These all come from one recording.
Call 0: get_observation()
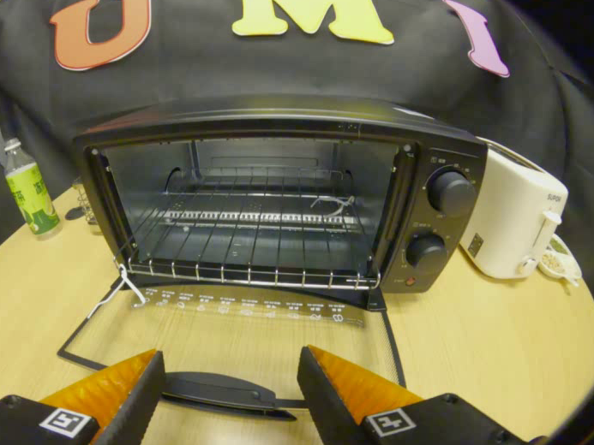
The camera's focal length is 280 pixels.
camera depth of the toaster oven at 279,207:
34.9cm
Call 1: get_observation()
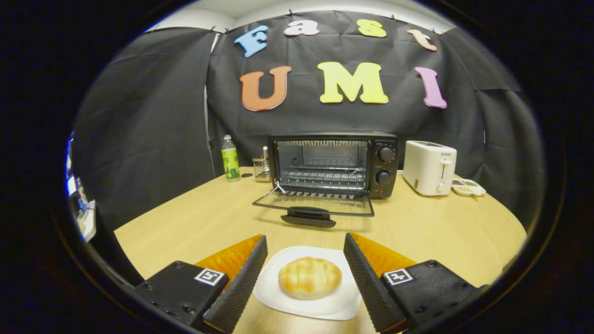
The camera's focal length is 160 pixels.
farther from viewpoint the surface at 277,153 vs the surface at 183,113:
the surface at 183,113
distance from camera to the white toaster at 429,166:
33.3cm
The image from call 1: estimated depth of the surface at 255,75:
80.4cm
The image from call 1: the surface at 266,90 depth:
80.4cm
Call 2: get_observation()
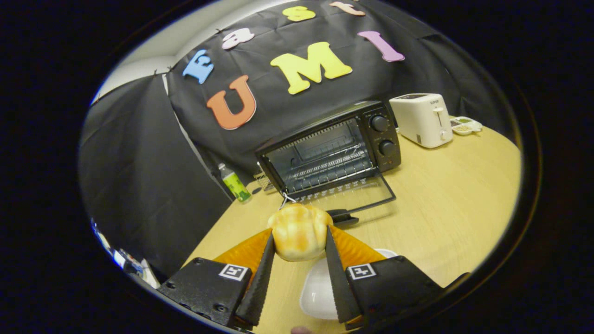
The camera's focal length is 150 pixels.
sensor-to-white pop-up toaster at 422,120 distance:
26.9cm
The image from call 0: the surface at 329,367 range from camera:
11.6cm
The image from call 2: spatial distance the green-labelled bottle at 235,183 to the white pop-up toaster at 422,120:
66.0cm
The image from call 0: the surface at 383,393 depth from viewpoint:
8.9cm
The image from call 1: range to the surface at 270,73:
78.7cm
